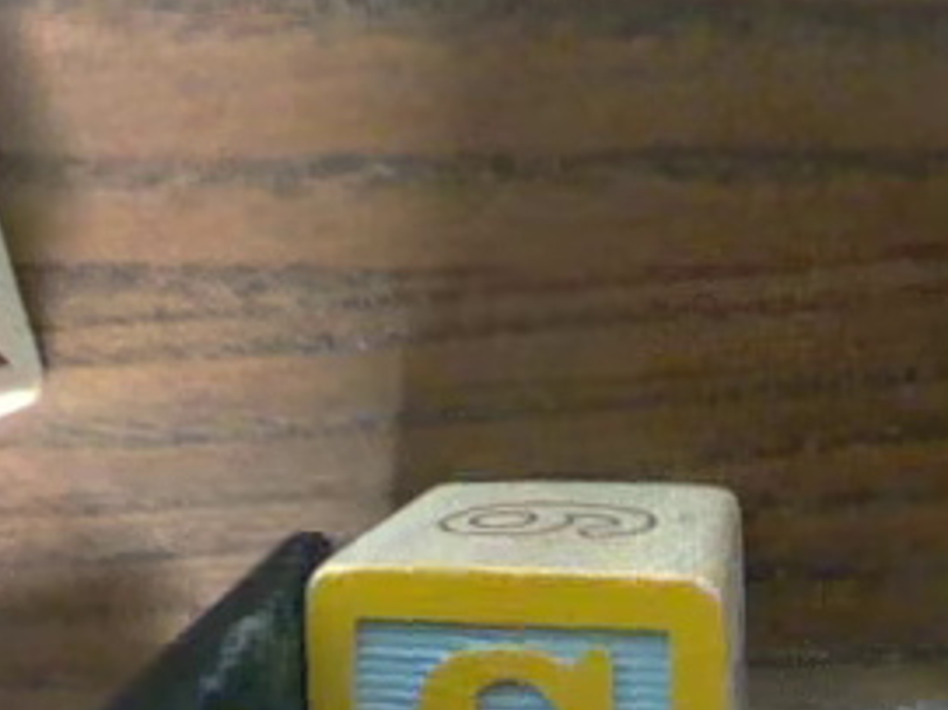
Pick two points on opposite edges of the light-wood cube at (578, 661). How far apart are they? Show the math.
True size ≈ 3.0 cm
Endpoints: (309, 661), (739, 661)
Apparent size = 739 − 309 = 430 px
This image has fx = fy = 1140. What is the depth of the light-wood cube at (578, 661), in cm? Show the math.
Depth = focal length × true size ÷ apparent size = 1140 × 3.0 ÷ 430 = 8.0 cm
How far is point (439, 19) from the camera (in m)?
0.114
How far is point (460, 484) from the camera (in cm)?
10.7
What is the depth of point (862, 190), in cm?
10.7
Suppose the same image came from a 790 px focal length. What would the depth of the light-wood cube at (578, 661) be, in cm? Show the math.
Depth = focal length × true size ÷ apparent size = 790 × 3.0 ÷ 430 = 5.5 cm
